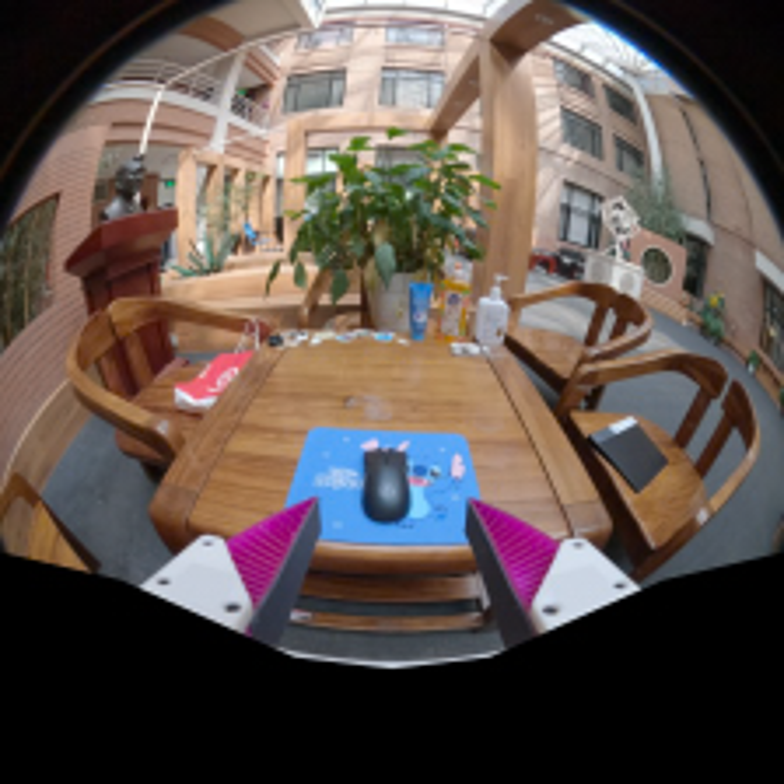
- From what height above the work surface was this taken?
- 12.9 inches
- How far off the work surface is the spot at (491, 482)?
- 0.0 inches
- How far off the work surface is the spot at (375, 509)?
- 0.8 inches
